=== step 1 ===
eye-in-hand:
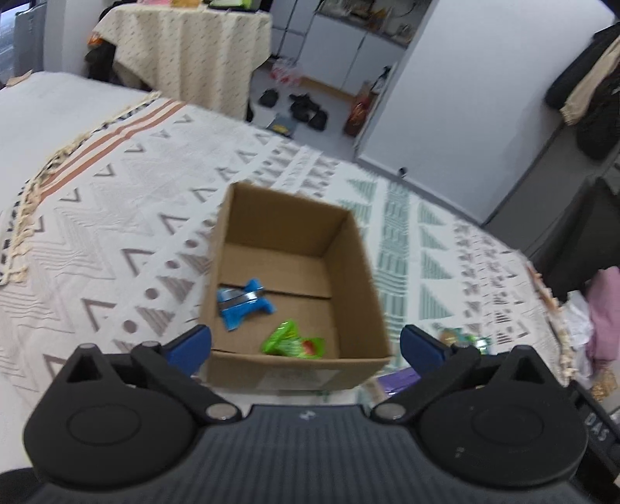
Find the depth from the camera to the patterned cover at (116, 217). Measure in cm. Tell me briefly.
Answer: 34.7 centimeters, roughly.
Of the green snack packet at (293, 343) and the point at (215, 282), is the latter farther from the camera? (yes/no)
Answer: No
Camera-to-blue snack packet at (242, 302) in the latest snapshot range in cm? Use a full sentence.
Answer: The blue snack packet at (242, 302) in the latest snapshot sits about 29.7 centimeters away.
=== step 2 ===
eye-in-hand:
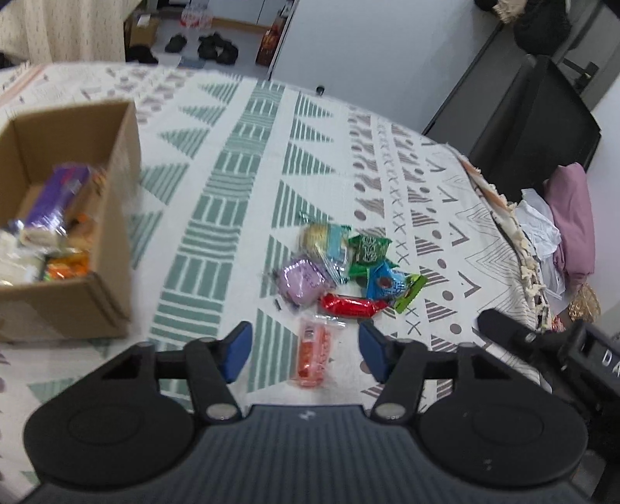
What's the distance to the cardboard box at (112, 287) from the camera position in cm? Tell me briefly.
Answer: Looks like 14.2 centimeters.
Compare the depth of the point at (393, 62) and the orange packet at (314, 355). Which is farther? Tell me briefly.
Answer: The point at (393, 62) is farther.
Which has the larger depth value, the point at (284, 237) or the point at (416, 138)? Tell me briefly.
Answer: The point at (416, 138), I'd say.
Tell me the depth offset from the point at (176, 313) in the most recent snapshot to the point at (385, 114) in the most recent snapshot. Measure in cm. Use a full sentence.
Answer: The point at (385, 114) in the most recent snapshot sits 123.0 centimeters further back.
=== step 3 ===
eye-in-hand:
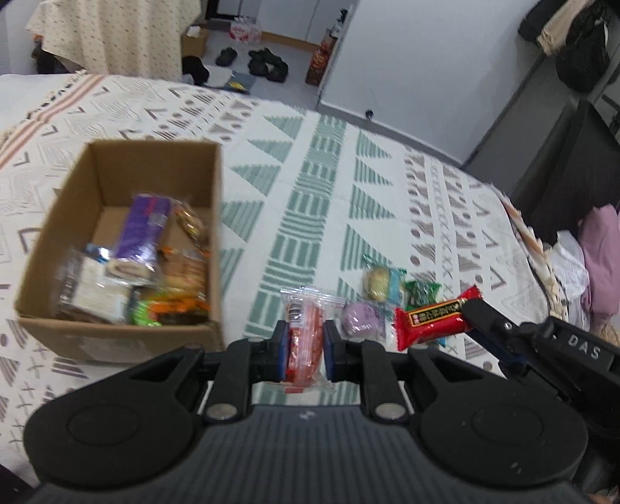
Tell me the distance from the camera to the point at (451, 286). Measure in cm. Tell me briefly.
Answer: 37.9 centimeters, roughly.
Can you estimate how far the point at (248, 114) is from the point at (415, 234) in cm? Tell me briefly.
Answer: 36.6 centimeters or so.
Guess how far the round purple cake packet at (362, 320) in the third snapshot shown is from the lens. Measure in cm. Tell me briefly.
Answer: Roughly 28.6 centimeters.
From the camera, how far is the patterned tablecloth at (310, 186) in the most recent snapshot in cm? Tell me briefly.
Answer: I'd estimate 41.3 centimeters.
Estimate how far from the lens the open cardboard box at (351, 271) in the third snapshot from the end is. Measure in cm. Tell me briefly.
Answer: About 32.9 centimeters from the camera.
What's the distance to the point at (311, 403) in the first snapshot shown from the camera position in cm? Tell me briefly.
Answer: It's about 27.8 centimeters away.
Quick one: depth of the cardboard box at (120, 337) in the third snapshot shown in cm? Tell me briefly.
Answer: It's roughly 14.8 centimeters from the lens.
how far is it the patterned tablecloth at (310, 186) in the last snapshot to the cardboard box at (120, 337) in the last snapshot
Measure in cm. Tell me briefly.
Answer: Just about 33.0 centimeters.
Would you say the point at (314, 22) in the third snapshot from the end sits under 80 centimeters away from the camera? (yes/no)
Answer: No
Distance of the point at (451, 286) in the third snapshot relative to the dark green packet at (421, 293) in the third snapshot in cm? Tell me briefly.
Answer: Best guess: 9.1 centimeters.
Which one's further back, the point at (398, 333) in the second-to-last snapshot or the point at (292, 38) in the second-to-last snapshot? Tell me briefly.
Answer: It's the point at (292, 38) in the second-to-last snapshot.
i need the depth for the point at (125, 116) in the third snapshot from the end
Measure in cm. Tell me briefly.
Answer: Estimated at 51.7 centimeters.
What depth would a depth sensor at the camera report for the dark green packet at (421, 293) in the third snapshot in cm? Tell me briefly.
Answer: Approximately 32.4 centimeters.
